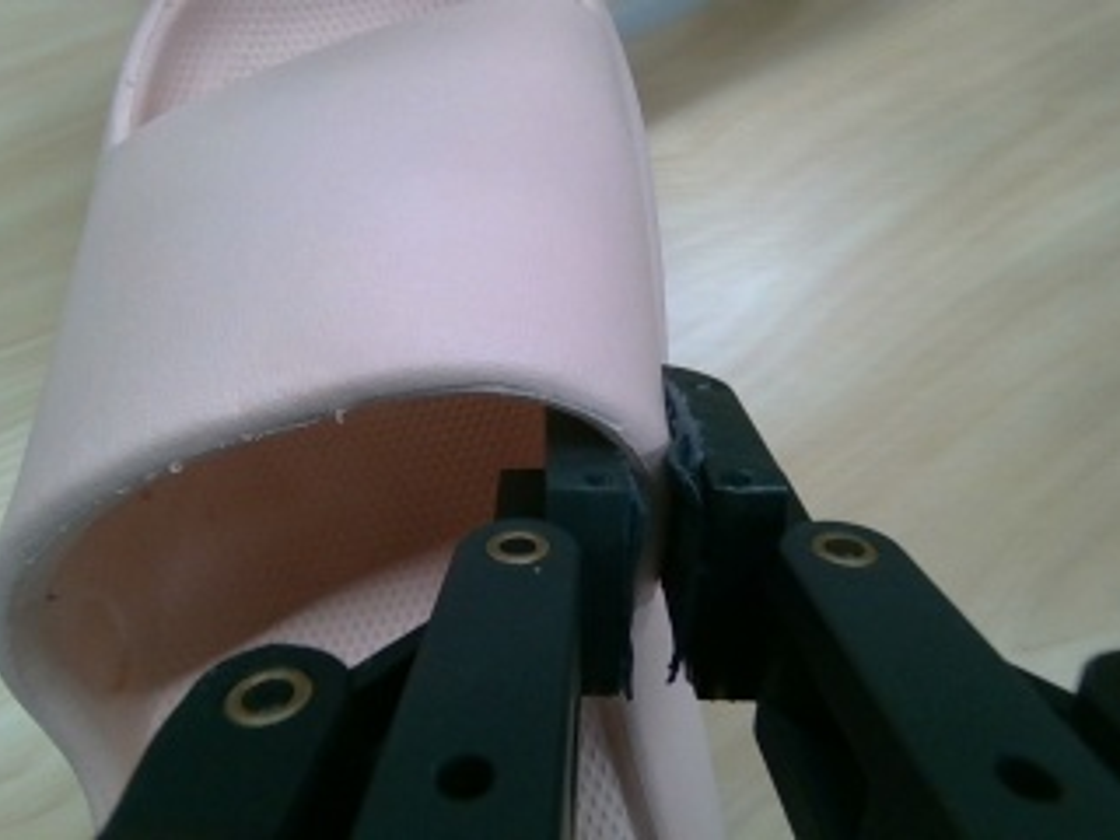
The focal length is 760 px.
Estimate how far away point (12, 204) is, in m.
0.205
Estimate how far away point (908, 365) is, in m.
0.235
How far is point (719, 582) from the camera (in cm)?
8.3
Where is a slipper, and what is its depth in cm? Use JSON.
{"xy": [369, 278], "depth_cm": 7.9}
